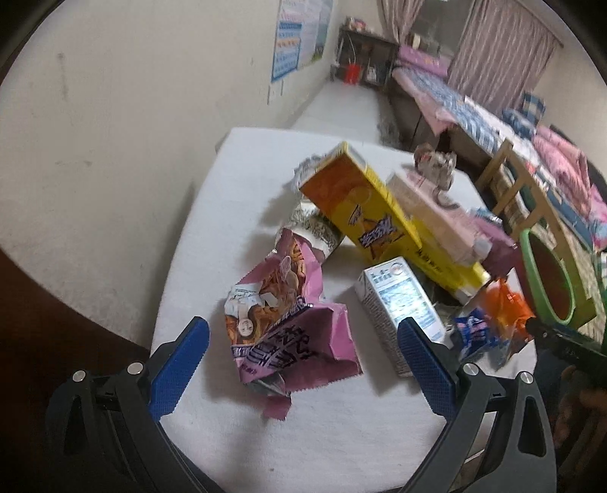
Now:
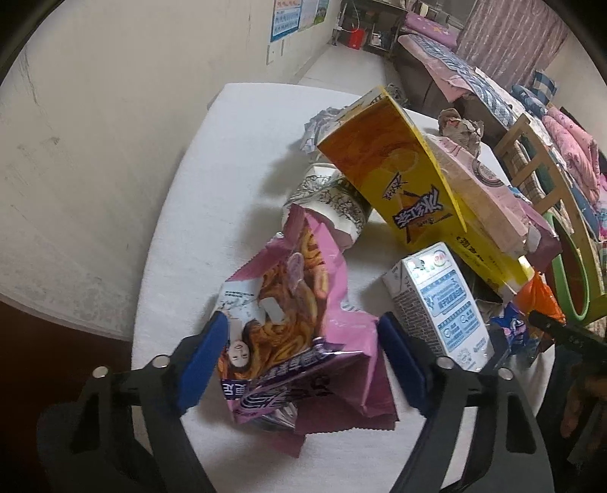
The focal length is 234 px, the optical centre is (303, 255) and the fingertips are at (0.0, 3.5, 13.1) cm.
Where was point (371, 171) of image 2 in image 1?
[338, 204]
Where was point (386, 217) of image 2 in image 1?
[353, 239]
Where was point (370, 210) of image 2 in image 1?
[342, 236]
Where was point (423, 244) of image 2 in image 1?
[385, 259]
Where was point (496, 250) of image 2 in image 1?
[450, 260]
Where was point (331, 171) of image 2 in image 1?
[313, 206]
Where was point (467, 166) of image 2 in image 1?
[428, 195]
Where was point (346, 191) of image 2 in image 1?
[322, 220]
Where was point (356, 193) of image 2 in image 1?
[329, 222]
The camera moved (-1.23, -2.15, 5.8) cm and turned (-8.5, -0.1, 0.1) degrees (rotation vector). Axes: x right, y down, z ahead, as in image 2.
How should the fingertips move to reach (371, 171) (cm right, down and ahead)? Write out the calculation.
Same point in image 1: (338, 204)
Lens distortion: too large to triangulate
Depth ≈ 13.8 cm
Right of the camera ≈ 4.3 cm
Down from the camera ≈ -5.4 cm
Offset = (right, down, depth) - fingertips = (4.3, -5.4, 13.8) - (0.0, 3.5, 13.1) = (4.3, -8.9, 0.7) cm
Between the fingers? no
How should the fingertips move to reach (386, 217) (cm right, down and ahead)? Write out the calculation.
Same point in image 1: (353, 239)
Lens distortion: too large to triangulate
Depth ≈ 16.5 cm
Right of the camera ≈ 6.1 cm
Down from the camera ≈ -2.9 cm
Offset = (right, down, depth) - fingertips = (6.1, -2.9, 16.5) - (0.0, 3.5, 13.1) = (6.1, -6.4, 3.4) cm
Between the fingers? no
